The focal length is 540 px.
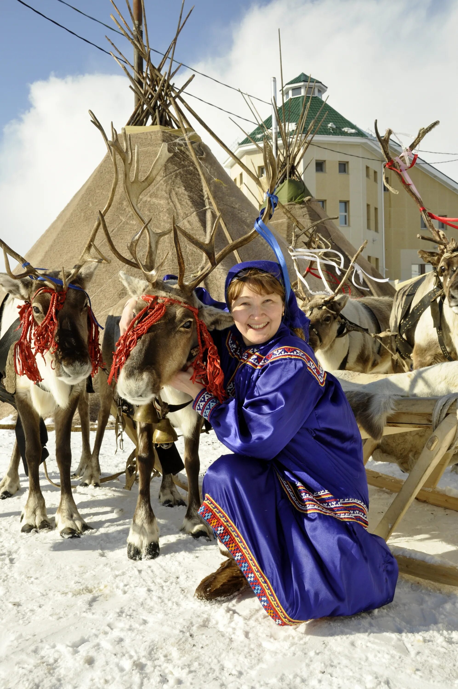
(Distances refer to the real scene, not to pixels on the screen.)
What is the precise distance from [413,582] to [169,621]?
1.05m

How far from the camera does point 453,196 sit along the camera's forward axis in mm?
21906

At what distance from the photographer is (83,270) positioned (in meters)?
3.21

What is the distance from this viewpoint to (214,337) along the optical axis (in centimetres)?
260

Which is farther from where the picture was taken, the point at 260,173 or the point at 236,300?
the point at 260,173

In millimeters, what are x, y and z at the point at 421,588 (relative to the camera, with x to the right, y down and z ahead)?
(803, 1021, 2275)

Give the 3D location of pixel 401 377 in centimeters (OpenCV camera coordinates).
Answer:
(90, 18, 286)

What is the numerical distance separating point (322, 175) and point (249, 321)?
18504 millimetres

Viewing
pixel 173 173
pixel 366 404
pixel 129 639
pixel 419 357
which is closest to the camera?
pixel 129 639

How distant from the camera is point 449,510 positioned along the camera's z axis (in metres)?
3.30

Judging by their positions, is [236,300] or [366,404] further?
[366,404]

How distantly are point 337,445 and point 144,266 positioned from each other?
1.29 m

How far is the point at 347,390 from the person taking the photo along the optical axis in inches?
112

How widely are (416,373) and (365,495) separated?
3.11 ft

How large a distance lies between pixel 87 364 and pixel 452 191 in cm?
2227

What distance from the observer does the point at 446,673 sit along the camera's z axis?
170 centimetres

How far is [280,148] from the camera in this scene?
14.3 meters

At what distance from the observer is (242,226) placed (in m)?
7.84

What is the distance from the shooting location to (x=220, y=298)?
6.84m

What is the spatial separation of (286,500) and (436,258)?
8.39 feet

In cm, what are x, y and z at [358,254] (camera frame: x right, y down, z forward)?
(92, -64, 388)

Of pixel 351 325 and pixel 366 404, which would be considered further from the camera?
pixel 351 325

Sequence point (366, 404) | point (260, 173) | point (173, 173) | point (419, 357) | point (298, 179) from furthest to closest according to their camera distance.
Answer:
point (260, 173)
point (298, 179)
point (173, 173)
point (419, 357)
point (366, 404)
